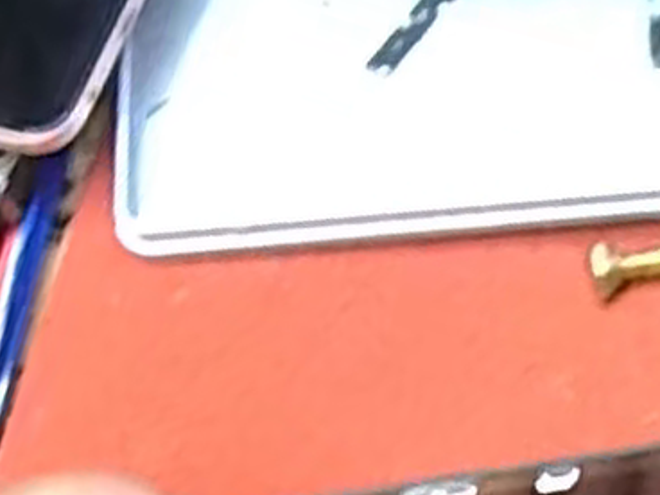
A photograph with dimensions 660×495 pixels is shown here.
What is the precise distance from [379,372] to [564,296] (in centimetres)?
5.1

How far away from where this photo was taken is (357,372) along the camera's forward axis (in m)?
0.342

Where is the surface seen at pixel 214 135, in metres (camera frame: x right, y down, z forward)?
(-0.030, -0.030, 0.363)

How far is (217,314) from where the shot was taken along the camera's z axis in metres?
0.350

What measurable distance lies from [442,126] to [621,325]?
72 mm

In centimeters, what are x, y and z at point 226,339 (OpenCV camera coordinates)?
(-2.5, 2.3, 34.7)

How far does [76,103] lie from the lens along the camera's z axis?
340mm

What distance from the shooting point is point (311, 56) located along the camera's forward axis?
0.370 meters

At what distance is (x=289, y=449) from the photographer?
1.101 feet

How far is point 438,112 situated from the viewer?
14.29 inches

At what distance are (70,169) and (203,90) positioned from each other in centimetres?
4.1

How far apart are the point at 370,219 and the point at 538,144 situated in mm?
49

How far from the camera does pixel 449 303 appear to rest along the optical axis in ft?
1.137

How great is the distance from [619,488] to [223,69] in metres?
0.158

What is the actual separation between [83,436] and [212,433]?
30mm

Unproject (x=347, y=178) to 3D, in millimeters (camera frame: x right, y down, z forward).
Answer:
(5, -18, 358)

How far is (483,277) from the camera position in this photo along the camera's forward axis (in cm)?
34.8

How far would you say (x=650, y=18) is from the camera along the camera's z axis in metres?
0.361
